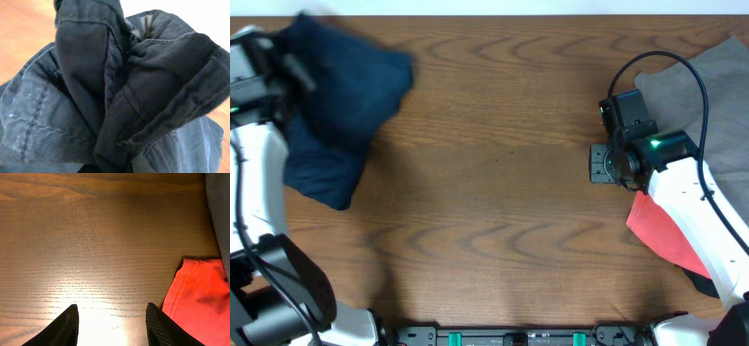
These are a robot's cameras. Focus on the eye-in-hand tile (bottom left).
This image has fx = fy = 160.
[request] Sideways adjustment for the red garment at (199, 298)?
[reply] Right by 120 millimeters
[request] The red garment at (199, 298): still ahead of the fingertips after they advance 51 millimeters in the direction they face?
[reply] Yep
